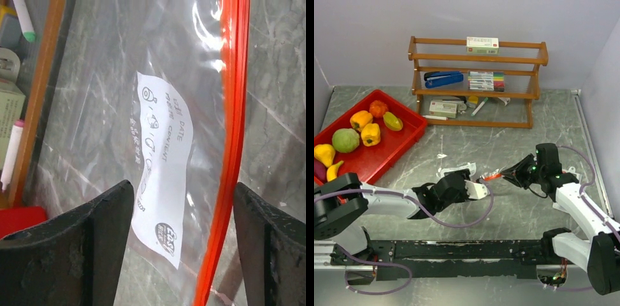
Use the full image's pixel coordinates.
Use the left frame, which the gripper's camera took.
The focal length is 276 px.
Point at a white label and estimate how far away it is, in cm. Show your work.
Pixel: (163, 160)
Opposite edges: (159, 254), (166, 81)
Span in the image = √((166 − 159)² + (254 − 81)²) = 173 px
True span ≈ 14.9 cm
Depth = focal length × true span / span in the image = 276 × 14.9 / 173 = 23.8 cm
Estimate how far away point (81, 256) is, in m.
0.080
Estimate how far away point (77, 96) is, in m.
0.318
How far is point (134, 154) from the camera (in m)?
0.258
